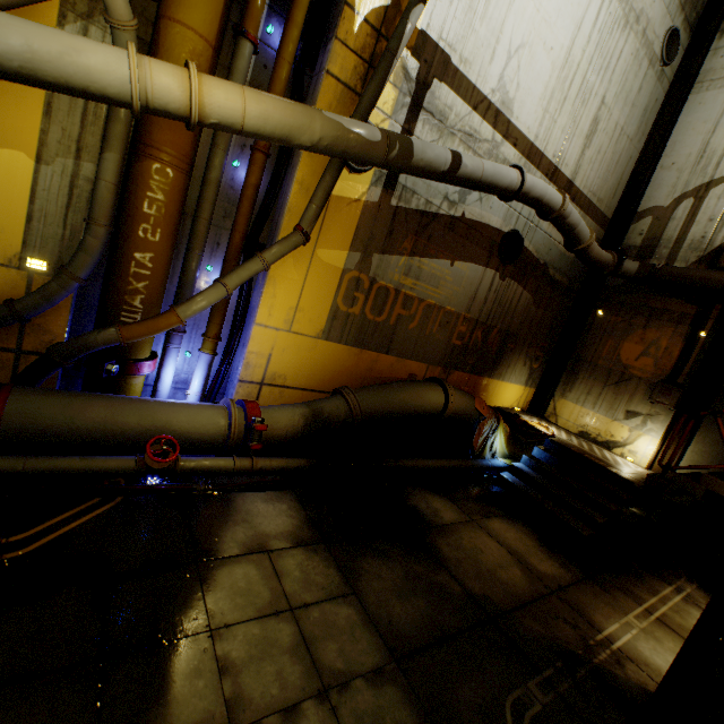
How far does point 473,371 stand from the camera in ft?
31.9

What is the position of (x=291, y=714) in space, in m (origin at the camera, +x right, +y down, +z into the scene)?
(-0.52, 2.59, 2.66)

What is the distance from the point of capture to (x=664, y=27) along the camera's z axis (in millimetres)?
9156

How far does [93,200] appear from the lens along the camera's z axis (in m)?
4.43

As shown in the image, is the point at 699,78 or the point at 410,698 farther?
the point at 699,78

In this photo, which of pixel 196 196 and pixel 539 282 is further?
pixel 539 282

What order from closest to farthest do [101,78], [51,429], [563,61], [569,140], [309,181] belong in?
1. [101,78]
2. [51,429]
3. [309,181]
4. [563,61]
5. [569,140]

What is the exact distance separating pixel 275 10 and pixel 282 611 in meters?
7.74

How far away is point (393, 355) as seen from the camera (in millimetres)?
8062

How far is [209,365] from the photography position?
6074 mm

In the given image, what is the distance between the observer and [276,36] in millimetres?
5398

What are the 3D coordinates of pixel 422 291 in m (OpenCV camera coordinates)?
(1.32, -1.54, 7.89)

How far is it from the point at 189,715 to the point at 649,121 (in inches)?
594

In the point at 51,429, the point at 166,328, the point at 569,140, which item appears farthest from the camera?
the point at 569,140

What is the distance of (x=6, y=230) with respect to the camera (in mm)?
4281

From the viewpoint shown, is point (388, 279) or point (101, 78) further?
point (388, 279)

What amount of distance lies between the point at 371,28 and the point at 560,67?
15.9 ft

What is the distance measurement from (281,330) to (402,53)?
504 cm

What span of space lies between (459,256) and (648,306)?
587cm

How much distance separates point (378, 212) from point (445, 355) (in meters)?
3.86

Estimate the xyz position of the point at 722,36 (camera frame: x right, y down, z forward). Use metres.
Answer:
(9.42, -8.50, 9.46)

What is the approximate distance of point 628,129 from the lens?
975cm

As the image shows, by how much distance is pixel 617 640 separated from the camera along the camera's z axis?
14.9ft
